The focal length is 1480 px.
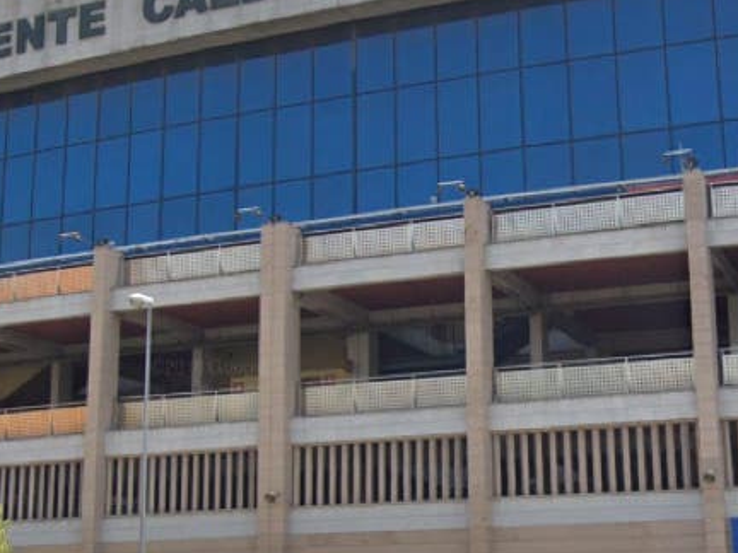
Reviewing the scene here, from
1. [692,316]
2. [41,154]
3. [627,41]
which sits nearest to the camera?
[692,316]

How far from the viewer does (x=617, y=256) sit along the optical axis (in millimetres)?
36644

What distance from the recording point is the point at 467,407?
37.2m

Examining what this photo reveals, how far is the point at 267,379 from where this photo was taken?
3962 centimetres

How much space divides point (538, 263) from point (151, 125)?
55.8 ft

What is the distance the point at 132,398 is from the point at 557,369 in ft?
43.0

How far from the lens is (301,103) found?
1826 inches

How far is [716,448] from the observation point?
34.1m

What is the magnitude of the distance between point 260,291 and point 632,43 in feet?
42.6

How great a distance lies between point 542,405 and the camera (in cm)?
3632

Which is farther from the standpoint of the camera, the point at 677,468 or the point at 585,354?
the point at 585,354

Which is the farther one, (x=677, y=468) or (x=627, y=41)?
(x=627, y=41)

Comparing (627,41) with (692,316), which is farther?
(627,41)

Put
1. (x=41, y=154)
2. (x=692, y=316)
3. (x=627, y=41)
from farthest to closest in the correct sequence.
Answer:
(x=41, y=154) → (x=627, y=41) → (x=692, y=316)

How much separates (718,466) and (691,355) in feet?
10.1

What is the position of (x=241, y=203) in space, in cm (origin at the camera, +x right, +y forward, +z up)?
(-398, 4639, 229)

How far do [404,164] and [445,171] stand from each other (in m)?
1.35

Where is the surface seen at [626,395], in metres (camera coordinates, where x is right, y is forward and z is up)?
(6.19, 35.62, -2.84)

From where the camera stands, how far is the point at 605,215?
37.0 m

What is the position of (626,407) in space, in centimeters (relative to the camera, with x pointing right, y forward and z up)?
(617, 3551, -312)

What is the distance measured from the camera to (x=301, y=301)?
4090cm

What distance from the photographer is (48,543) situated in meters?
42.2

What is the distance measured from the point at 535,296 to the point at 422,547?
7640mm
